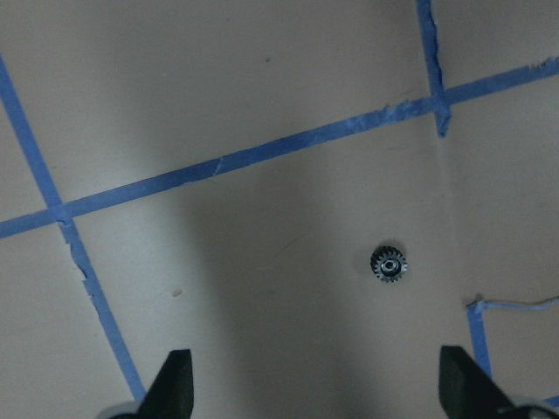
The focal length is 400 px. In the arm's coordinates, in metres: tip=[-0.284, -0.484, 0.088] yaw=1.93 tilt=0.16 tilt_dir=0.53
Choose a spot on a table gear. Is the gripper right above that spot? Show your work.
Table gear: at (389, 264)
Where the gripper would land: (297, 264)
Offset right in the picture ~ 0.058 m
Offset up in the picture ~ -0.002 m
Picture right, in the arm's axes = (cos(yaw), sin(yaw)) = (cos(1.93), sin(1.93)) = (-0.352, 0.936)
Picture up, in the arm's axes = (-sin(yaw), cos(yaw)) = (-0.936, -0.352)
Move = offset right * picture right + offset up * picture up = 0.058 * (-0.352, 0.936) + (-0.002) * (-0.936, -0.352) = (-0.019, 0.055) m
New position = tip + move = (-0.284, -0.484) + (-0.019, 0.055) = (-0.303, -0.429) m
Distance to move = sqrt((-0.019)**2 + 0.055**2) = 0.058 m
Lined up (within 0.02 m)? 0.058 >= 0.02, so no
